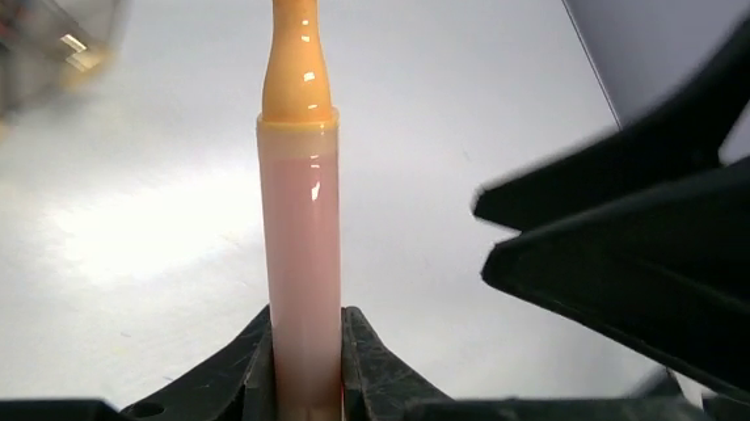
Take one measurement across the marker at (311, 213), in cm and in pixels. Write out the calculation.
Actual size ≈ 1.4 cm
Endpoints: (264, 214), (338, 213)
Size in the image = √((338 − 264)² + (214 − 213)²) = 74 px
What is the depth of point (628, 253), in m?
0.14
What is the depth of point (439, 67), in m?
0.52
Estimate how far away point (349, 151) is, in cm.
43.1
